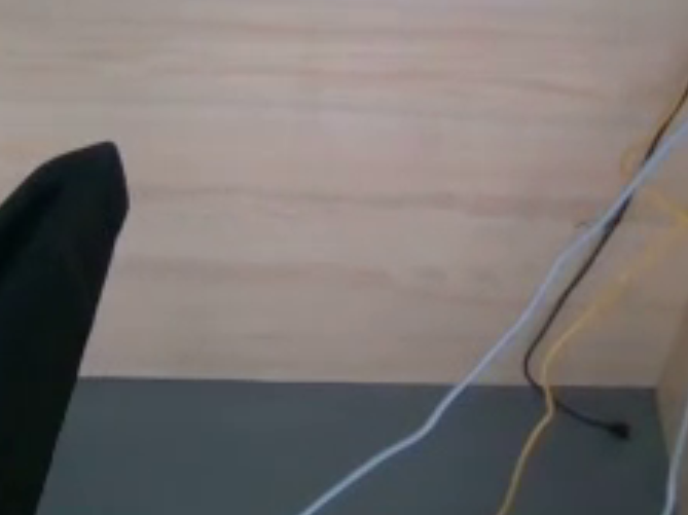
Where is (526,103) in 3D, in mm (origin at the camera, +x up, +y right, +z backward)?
(128, 154, -848)

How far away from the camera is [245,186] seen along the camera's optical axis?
0.939m

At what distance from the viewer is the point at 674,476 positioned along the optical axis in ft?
3.492

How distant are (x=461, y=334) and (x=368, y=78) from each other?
36.3 centimetres

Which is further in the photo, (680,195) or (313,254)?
(313,254)

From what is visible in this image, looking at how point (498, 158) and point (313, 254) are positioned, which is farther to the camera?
point (313, 254)

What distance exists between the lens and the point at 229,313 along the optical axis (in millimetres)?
1084

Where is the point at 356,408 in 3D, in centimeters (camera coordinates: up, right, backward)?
(-16.7, 1.5, -112.5)

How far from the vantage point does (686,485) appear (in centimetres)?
103.3

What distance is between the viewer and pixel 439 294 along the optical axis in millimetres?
1047

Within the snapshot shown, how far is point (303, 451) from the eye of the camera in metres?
1.099

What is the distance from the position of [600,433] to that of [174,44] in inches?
24.34

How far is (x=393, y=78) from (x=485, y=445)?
454 mm

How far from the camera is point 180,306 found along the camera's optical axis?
3.550 feet

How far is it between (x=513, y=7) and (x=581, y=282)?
33.9 cm

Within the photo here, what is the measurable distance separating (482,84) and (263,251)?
0.955ft

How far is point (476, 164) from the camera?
0.905m

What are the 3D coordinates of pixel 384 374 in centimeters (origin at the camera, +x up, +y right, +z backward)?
(-13.5, 4.7, -115.8)

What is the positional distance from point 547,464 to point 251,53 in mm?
550

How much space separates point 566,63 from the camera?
2.672 feet
